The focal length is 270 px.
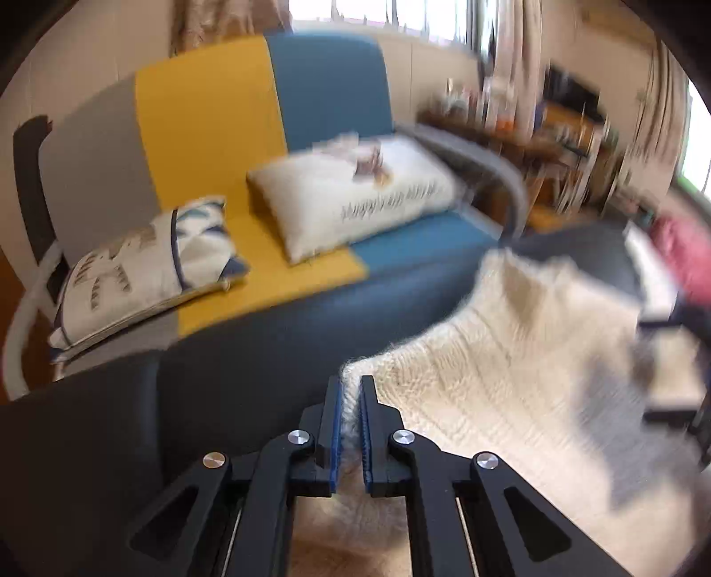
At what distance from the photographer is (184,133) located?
486mm

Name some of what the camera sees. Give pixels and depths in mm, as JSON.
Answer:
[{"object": "geometric-print cushion", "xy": [147, 262], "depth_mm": 414}, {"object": "cream sweater", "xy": [510, 368], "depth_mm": 158}, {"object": "white cushion", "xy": [355, 195], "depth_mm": 567}, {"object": "sofa", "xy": [324, 89], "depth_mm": 584}]

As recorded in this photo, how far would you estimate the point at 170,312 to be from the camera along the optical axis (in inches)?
17.93

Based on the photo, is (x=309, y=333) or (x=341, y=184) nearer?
(x=309, y=333)

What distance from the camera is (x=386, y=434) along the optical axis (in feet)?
0.294

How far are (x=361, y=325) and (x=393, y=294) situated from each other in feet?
0.148

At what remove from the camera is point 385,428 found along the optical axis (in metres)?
0.093

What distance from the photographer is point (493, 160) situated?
1.776 ft

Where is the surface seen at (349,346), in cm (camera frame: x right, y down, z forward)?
(0.0, 2.8, 20.2)

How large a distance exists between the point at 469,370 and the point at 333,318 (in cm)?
11.4

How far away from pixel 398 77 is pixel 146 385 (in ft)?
4.363

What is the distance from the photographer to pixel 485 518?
0.160 ft

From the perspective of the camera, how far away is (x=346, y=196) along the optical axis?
56.1cm

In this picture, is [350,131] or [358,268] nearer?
[358,268]

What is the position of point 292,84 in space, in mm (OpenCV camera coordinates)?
(-156, -610, 539)

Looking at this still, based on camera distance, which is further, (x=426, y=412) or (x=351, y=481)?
(x=426, y=412)

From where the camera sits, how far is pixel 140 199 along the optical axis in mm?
513

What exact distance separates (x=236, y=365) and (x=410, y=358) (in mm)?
129
